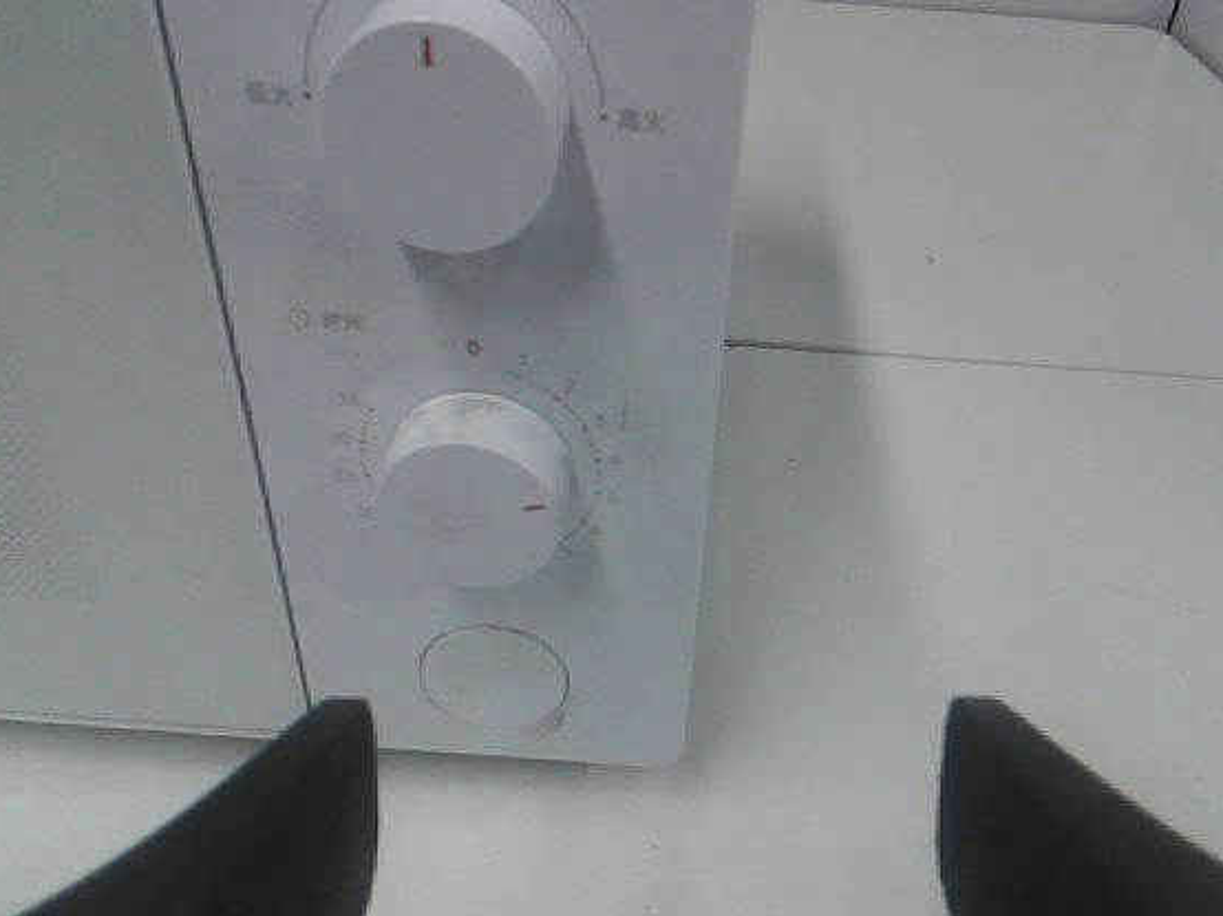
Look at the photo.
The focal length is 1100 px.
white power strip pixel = not in the image
button in frame = Y
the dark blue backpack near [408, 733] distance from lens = no dark blue backpack in view
